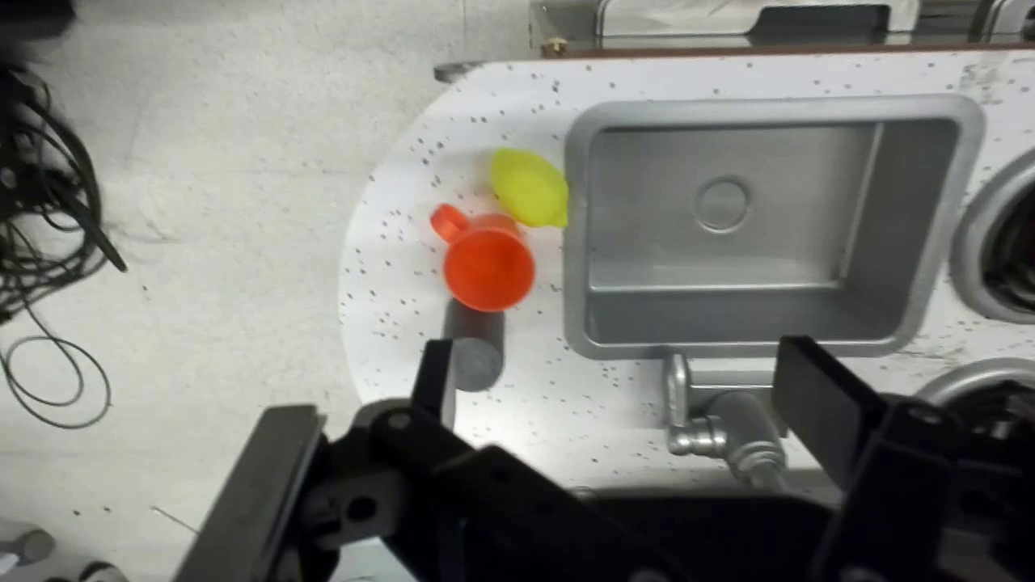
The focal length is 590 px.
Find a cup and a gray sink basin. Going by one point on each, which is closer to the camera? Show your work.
Cup: pixel (490, 263), depth: about 37.1 cm
Gray sink basin: pixel (763, 211), depth: about 45.4 cm
Compare the depths: 37.1 < 45.4
Closer: cup
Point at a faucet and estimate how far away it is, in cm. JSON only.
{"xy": [731, 433], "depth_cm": 40.3}
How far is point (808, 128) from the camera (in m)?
0.425
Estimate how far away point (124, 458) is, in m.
1.233
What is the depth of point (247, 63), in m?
0.869
